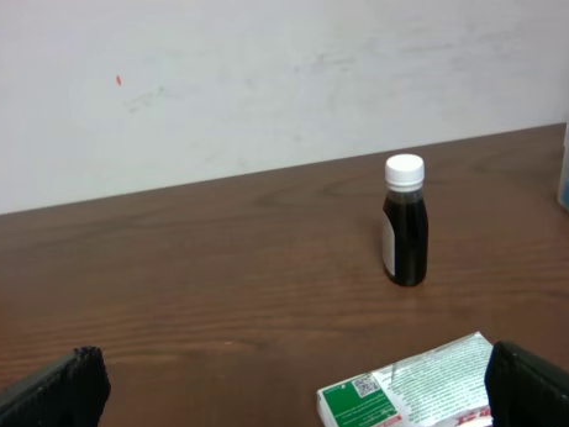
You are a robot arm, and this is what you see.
The bottle at (405, 227) has a width of 0.03 meters.
From the viewpoint of this photo, the bottle at (405, 227) is 0.33 meters away.
